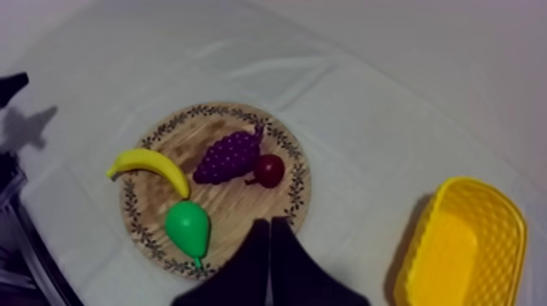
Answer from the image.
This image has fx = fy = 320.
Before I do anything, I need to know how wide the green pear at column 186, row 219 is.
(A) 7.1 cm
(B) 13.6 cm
A
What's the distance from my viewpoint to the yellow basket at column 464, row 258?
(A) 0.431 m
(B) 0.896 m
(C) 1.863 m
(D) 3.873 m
A
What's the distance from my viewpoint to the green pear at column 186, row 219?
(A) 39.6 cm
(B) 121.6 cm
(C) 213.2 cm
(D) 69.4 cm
A
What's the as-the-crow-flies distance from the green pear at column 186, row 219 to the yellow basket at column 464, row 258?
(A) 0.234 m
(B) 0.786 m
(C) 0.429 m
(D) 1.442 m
C
